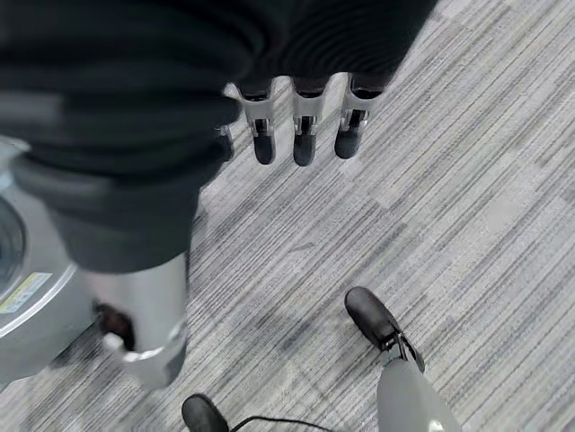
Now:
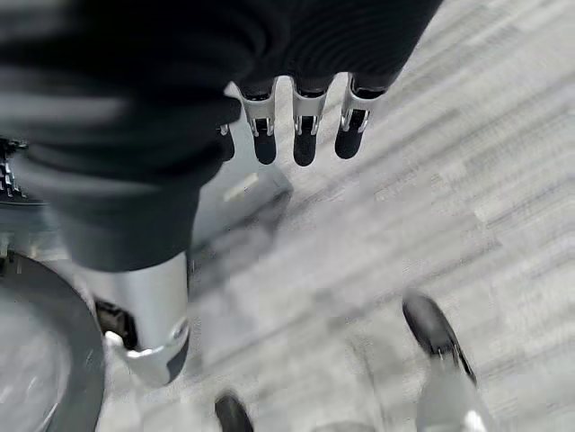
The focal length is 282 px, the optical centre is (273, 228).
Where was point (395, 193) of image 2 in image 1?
[308, 199]
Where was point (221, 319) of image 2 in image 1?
hidden
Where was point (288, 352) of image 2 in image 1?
[244, 388]
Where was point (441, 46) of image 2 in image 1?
hidden
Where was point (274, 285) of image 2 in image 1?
[213, 321]
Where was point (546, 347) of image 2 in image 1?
[469, 308]
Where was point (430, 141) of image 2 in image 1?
[327, 145]
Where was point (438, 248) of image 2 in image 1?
[358, 242]
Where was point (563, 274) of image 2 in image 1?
[464, 239]
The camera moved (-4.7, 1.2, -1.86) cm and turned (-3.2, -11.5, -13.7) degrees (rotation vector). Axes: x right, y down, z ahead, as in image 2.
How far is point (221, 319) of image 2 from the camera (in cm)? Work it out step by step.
Match in image 1: hidden, so can't triangulate
Depth by eye ≈ 68.9 cm
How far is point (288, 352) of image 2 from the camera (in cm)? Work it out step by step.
Match in image 1: (244, 388)
Lens distortion: small
Corrected for the turn = (244, 388) rotated by (3.2, 11.5, 13.7) degrees = (266, 362)
Shift in x = 266 - 288 = -22 px
Pixels from centre = 266 - 273 = -7 px
Depth = (focal length * move right - pixels from centre * move ahead) / shift = (282 * (-4.7) - (-7) * (-1.86)) / (-22) = (-1325.4 - 13.02) / (-22) = -1338.42 / (-22) = 60.8 cm
